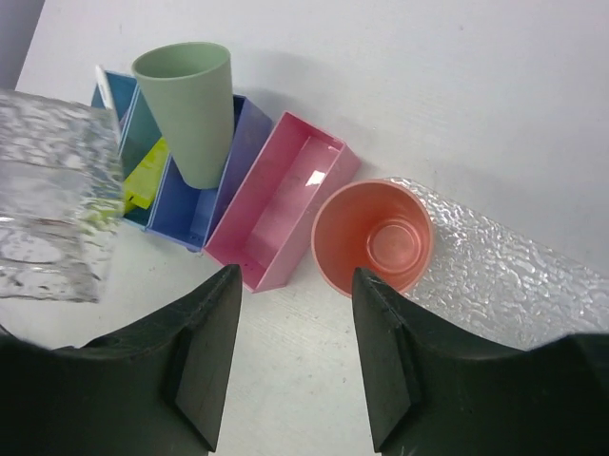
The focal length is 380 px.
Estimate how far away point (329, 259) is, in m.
0.297
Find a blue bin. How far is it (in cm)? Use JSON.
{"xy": [186, 213], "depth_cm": 45.6}
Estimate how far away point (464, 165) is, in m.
0.368
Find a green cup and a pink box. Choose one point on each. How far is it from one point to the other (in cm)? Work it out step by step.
Green cup: pixel (185, 81), depth ≈ 30.4 cm
Pink box: pixel (261, 235), depth ≈ 43.8 cm
Gap in the image plane ≈ 13.7 cm
Depth gap = 43.8 − 30.4 = 13.4 cm
Distance = √(gap in the image plane² + depth gap²) = √(13.7² + 13.4²) = 19.2 cm
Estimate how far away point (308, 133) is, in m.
0.408
